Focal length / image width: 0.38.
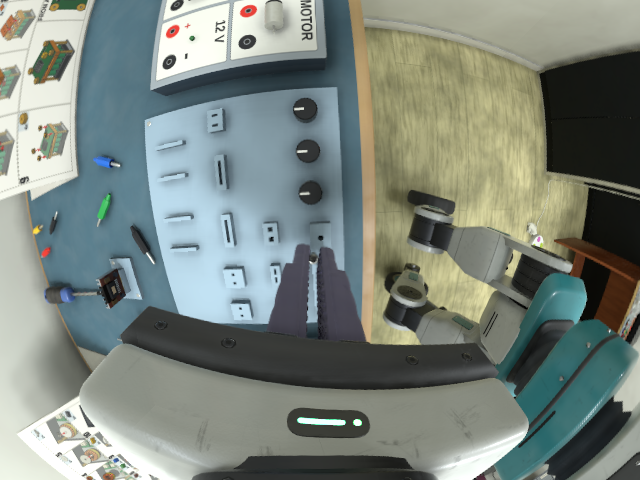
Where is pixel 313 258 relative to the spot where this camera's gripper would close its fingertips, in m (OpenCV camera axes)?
(0.000, 0.000, -0.001)

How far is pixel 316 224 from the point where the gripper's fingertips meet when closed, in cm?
3.8

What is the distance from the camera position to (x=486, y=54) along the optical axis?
0.81 m

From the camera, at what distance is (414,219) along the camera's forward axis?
647mm

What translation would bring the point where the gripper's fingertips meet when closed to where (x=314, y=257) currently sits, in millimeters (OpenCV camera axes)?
(1, -1, -1)

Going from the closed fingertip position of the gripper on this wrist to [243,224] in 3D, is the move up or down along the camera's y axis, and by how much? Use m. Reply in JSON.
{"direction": "up", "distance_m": 0.032}

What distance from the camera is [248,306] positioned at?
0.26m

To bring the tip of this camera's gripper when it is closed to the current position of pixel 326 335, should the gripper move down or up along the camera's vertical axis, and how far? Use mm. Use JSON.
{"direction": "down", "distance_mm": 24}

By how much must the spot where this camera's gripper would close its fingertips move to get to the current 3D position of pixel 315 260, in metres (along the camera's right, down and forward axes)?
(0.002, 0.001, -0.001)

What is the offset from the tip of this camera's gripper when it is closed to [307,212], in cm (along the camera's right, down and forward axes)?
(-0.6, -4.3, 2.8)

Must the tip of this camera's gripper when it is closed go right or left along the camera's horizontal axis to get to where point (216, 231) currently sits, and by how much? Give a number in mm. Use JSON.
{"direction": "left", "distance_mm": 102}

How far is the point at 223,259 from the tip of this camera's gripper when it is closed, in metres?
0.11

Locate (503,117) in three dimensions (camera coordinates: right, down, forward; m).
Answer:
(0.962, -0.642, 0.913)

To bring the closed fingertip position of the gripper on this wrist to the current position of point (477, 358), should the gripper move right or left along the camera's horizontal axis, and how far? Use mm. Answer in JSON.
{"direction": "right", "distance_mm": 64}

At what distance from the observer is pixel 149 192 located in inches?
9.02

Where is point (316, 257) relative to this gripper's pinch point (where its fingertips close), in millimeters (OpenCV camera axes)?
(3, -1, -4)

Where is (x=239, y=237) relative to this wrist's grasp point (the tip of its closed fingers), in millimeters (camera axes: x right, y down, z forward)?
(-77, -19, 34)
